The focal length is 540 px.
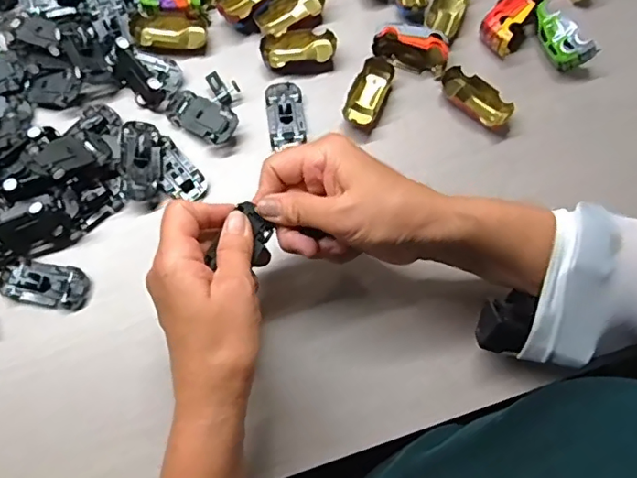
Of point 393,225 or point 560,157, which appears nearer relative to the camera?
point 393,225

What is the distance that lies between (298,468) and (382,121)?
28.3 cm

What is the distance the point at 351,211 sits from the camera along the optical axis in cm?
31.9

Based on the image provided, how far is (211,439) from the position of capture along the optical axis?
0.950 ft

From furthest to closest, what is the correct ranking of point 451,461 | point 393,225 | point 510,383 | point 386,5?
point 386,5 → point 510,383 → point 393,225 → point 451,461

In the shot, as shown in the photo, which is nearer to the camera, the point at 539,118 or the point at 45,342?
the point at 45,342

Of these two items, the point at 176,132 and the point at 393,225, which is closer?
the point at 393,225

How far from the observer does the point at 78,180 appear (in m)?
0.425

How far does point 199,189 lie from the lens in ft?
1.419

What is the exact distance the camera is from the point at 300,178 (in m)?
0.347

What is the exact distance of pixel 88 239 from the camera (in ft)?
1.380

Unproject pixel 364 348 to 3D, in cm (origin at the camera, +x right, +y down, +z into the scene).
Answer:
(3.5, 8.2, 40.3)

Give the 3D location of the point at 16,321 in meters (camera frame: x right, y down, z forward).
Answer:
(-0.225, 0.062, 0.399)

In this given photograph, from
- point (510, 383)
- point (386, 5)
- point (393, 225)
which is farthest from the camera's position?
point (386, 5)

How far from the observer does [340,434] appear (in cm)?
38.3

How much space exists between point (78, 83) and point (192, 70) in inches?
3.72

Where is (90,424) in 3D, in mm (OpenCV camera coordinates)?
(-167, 135, 392)

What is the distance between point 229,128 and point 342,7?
164 mm

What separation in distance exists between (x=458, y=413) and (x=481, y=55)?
309 millimetres

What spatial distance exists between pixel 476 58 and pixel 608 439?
35.0cm

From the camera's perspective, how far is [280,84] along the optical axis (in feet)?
1.503

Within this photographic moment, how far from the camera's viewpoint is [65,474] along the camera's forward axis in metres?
0.382

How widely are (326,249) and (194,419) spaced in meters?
0.133
